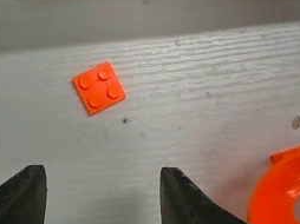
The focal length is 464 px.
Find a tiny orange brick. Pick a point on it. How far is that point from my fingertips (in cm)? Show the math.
Where the fingertips would meet: pixel (108, 177), depth: about 14.9 cm
Tiny orange brick: pixel (99, 88), depth: about 17.9 cm
Forward = object depth - fingertip depth = 17.9 - 14.9 = 3.0 cm
Right of the fingertips: about -0.5 cm
Down from the fingertips: about -3.1 cm
Total distance = sqrt(forward^2 + right^2 + down^2) = sqrt(3.0^2 + (-0.5)^2 + (-3.1)^2) = 4.3 cm
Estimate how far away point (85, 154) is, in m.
0.178
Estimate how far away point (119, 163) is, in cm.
17.9
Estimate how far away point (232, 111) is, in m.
0.186
